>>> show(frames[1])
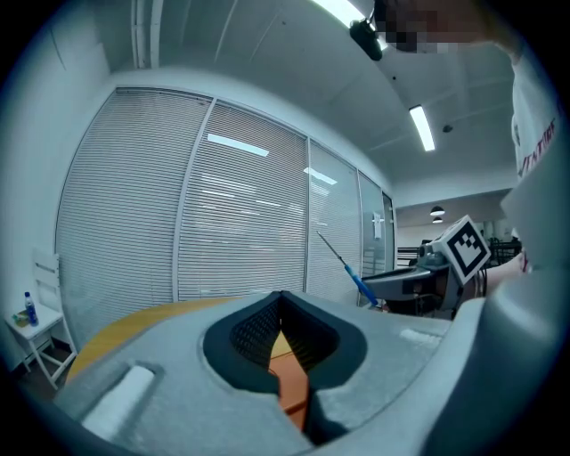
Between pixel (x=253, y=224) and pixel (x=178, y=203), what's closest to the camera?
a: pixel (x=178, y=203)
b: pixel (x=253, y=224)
a

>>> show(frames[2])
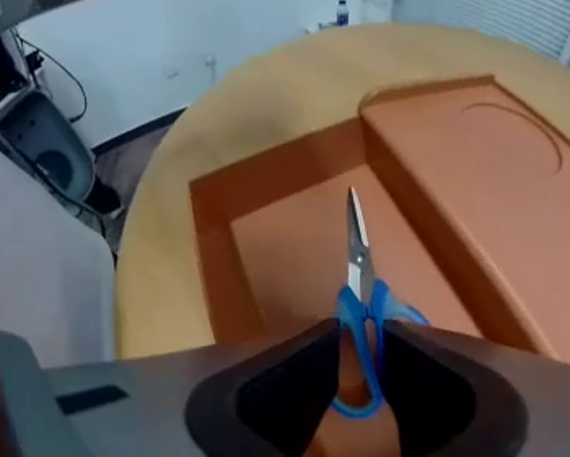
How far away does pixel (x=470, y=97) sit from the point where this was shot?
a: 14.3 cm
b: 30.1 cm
a

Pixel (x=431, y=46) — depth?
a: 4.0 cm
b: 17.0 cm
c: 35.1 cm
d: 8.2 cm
c

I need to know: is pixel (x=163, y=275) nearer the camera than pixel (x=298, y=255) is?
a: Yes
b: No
b

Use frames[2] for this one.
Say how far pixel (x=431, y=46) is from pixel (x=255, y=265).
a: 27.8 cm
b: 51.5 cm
b

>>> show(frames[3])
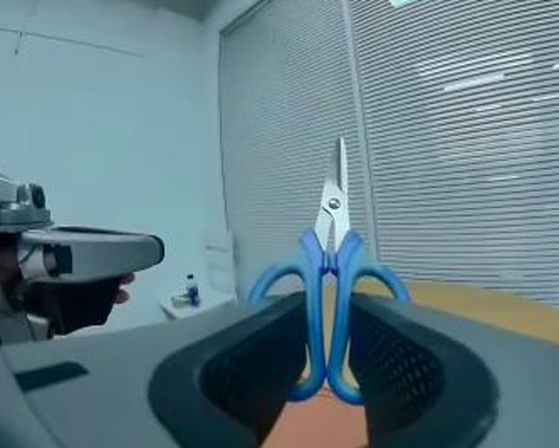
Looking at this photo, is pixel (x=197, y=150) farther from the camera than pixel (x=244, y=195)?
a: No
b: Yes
b

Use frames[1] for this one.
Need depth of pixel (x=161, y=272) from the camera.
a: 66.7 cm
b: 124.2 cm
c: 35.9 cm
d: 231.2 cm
a

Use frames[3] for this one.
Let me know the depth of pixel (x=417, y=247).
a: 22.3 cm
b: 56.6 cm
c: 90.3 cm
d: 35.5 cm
c

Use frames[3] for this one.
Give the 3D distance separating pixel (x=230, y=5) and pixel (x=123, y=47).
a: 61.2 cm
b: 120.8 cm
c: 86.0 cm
c

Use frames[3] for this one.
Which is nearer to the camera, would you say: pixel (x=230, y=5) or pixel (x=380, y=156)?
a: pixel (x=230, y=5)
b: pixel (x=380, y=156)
b

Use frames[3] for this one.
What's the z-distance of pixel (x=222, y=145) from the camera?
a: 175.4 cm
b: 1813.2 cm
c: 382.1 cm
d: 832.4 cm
a

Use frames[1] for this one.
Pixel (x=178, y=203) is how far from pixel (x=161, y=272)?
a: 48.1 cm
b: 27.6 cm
a

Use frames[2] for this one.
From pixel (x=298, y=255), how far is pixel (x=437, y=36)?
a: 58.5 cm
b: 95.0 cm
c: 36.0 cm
a

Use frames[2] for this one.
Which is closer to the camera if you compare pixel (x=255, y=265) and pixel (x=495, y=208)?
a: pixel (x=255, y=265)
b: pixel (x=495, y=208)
b

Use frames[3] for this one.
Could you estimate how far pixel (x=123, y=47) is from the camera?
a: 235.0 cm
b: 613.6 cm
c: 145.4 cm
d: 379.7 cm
c

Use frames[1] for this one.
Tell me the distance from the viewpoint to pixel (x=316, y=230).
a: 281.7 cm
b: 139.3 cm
b

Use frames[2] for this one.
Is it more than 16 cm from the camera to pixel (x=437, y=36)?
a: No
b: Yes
b

